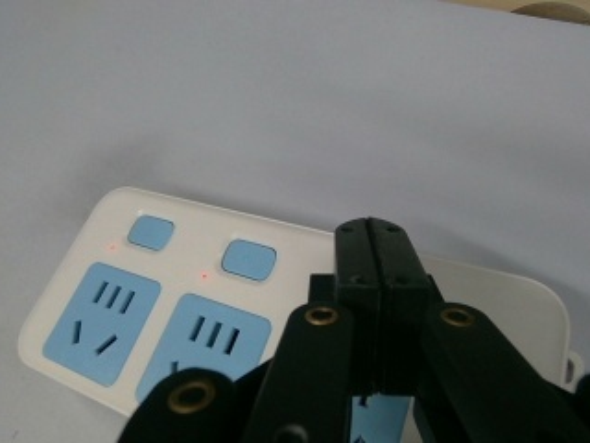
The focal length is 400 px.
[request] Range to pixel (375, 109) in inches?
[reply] Estimated at 6.8in.
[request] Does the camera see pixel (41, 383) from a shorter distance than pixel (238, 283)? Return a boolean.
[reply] false
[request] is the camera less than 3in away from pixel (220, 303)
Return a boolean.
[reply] false
